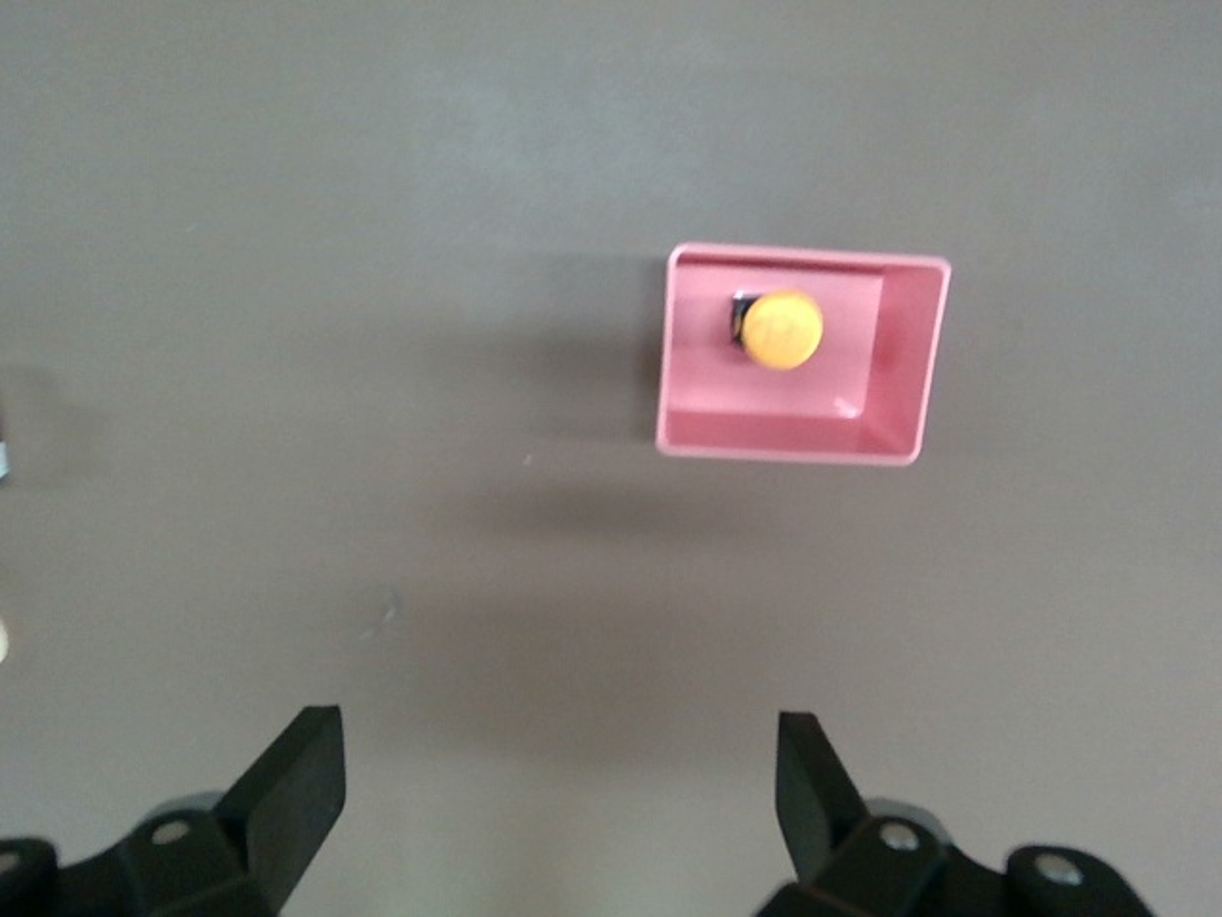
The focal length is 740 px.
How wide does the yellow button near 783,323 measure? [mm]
39 mm.
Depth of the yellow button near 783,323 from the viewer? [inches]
14.3 in.
